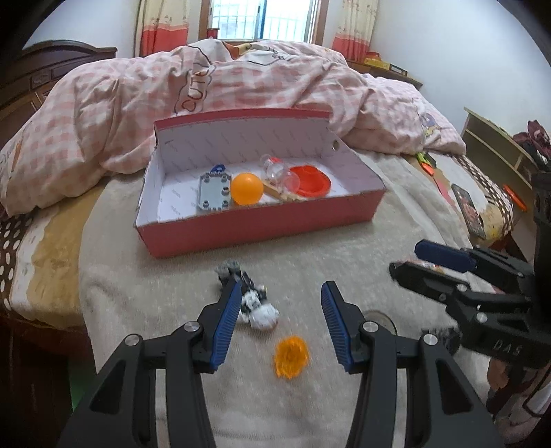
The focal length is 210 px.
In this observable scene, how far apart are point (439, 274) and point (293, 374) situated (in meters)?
0.126

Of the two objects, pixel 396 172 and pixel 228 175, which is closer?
pixel 228 175

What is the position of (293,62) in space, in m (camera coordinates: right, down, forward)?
(0.028, -0.337, 0.322)

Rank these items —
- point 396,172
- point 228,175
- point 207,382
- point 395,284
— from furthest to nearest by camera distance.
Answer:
point 396,172, point 228,175, point 395,284, point 207,382

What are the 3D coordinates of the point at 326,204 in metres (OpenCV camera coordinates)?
(0.049, -0.027, 0.216)

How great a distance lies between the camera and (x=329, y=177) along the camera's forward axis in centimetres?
32.1

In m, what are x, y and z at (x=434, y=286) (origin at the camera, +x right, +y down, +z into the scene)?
(0.096, 0.034, 0.102)

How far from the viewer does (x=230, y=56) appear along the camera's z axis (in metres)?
0.314

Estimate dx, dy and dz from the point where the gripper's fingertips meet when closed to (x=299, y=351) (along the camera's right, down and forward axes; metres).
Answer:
(0.015, 0.056, 0.010)

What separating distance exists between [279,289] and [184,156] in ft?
0.788

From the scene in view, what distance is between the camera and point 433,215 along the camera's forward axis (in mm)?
292

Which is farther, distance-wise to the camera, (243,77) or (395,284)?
(243,77)

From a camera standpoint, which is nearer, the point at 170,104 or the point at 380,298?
the point at 380,298

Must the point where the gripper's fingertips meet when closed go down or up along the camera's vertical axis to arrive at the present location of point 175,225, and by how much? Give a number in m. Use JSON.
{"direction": "up", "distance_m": 0.040}

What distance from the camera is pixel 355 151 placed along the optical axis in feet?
1.392

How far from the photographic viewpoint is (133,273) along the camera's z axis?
0.581 feet

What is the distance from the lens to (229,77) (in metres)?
0.294

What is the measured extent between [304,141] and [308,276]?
23.5 centimetres

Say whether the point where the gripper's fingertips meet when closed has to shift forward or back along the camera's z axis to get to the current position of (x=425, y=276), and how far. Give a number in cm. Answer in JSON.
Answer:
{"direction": "back", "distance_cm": 2.0}

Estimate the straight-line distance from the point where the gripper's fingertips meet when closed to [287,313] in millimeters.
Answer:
61

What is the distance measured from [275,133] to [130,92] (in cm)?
26.9

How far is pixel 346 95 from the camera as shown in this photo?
358 mm

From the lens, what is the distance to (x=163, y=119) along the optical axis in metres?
0.228

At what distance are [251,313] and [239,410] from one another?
8.3cm

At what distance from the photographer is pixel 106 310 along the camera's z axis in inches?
5.51

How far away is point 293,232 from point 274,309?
0.096 meters

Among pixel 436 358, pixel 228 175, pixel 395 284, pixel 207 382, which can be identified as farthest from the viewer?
pixel 228 175
